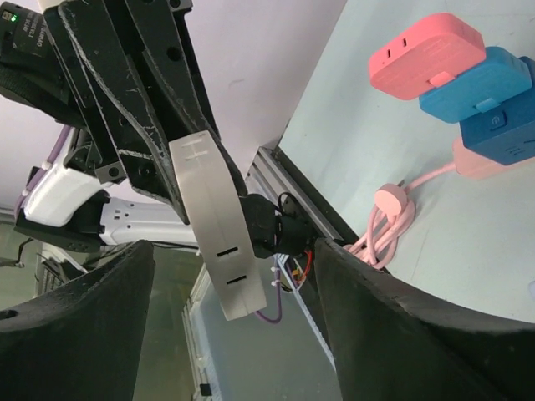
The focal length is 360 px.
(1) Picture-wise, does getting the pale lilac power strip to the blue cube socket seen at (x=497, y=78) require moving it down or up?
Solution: up
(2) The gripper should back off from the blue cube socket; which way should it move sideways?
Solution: left
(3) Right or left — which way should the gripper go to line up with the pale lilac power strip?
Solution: right
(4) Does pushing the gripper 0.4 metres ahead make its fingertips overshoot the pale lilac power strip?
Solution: yes
